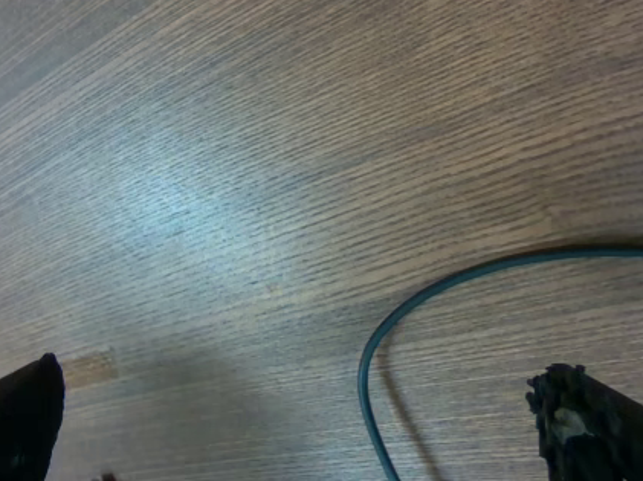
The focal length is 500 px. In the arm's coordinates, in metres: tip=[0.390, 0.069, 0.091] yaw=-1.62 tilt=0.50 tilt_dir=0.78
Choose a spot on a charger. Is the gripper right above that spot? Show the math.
Charger: pixel (420, 293)
Where the gripper would land: (403, 271)
Offset right in the picture ≈ 0.006 m
Offset up in the picture ≈ -0.008 m
Picture right, in the arm's axes = (cos(yaw), sin(yaw)) = (cos(-1.62), sin(-1.62)) = (-0.049, -0.999)
Picture up, in the arm's axes = (-sin(yaw), cos(yaw)) = (0.999, -0.049)
Move = offset right × picture right + offset up × picture up = 0.006 × (-0.049, -0.999) + (-0.008) × (0.999, -0.049) = (-0.008, -0.006) m
Goal = tip + move = (0.390, 0.069) + (-0.008, -0.006) = (0.382, 0.063) m
Length of the move = √((-0.008)² + (-0.006)²) = 0.010 m
Lined up (within 0.02 m)? 0.010 < 0.02, so yes
